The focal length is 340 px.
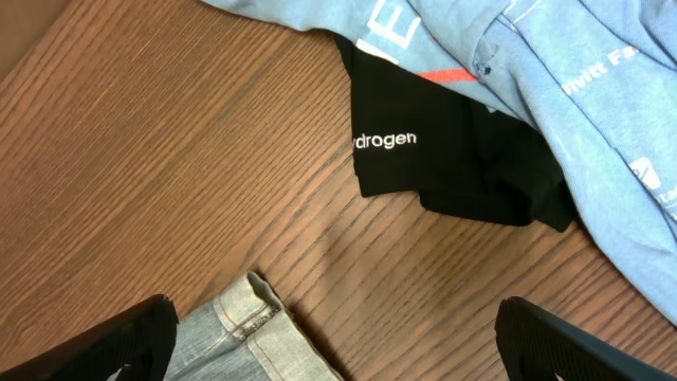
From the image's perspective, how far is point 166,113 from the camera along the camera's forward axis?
26.5 centimetres

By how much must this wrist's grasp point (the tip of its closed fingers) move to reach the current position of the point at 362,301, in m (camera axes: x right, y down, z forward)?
(0.018, 0.040, 0.136)

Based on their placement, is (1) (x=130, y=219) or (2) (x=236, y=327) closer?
(2) (x=236, y=327)

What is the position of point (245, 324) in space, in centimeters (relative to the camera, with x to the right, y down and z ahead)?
(-6.3, 9.5, 24.0)

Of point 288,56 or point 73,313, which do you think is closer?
point 288,56

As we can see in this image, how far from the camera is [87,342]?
6.5cm

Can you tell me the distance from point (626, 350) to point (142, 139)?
0.357 meters

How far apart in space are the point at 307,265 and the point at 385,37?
0.530 ft

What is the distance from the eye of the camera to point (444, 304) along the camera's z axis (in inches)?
8.70

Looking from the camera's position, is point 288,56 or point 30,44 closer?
point 288,56

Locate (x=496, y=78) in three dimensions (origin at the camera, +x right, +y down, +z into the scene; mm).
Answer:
(93, -63, 196)

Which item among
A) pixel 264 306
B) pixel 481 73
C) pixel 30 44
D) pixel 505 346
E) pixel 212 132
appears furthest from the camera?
pixel 30 44

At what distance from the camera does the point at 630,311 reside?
0.202m

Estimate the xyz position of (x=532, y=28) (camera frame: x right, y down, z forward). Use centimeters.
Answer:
(11.0, -9.0, 19.0)

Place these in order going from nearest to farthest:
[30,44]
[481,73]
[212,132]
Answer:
[481,73], [212,132], [30,44]

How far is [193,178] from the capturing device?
258 millimetres

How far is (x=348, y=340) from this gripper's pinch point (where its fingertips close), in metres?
0.152

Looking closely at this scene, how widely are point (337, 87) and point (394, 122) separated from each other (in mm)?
51

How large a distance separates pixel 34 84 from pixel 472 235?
14.53 inches

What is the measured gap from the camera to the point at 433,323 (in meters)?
0.222

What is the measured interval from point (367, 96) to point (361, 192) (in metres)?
0.063

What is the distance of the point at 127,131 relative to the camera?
0.270 m

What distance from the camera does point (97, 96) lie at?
276 millimetres

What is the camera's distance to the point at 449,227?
0.732 ft

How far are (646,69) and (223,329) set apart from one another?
30.2 cm

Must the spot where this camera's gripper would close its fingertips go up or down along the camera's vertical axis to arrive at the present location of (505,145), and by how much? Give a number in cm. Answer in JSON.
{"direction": "up", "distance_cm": 6.0}

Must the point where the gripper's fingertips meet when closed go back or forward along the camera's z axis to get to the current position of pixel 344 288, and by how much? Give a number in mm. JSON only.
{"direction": "forward", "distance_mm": 138}
